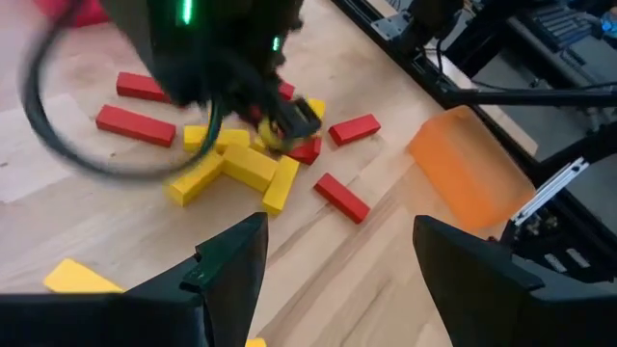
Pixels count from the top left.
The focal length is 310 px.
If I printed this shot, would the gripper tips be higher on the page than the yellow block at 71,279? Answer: Yes
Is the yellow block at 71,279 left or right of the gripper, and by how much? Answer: Left 20.6cm
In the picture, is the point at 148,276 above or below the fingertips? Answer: Below
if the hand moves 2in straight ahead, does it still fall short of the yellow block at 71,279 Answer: Yes
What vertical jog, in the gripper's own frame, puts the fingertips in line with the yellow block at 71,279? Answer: Down 11.0cm
